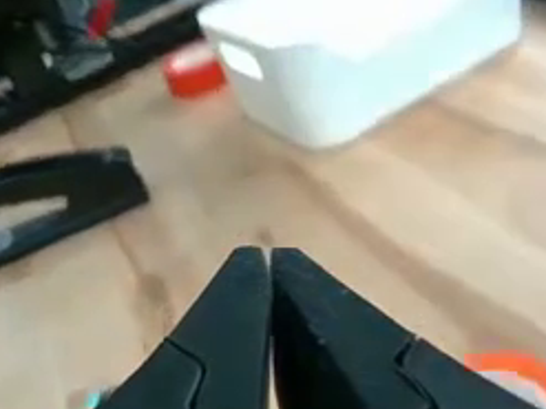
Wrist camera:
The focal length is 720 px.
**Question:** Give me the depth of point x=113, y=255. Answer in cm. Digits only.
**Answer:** 43.7

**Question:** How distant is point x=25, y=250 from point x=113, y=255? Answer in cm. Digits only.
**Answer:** 7.3

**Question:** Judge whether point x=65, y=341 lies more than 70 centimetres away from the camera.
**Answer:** No.

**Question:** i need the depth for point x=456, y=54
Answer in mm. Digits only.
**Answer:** 458

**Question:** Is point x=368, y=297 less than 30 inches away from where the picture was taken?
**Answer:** Yes.

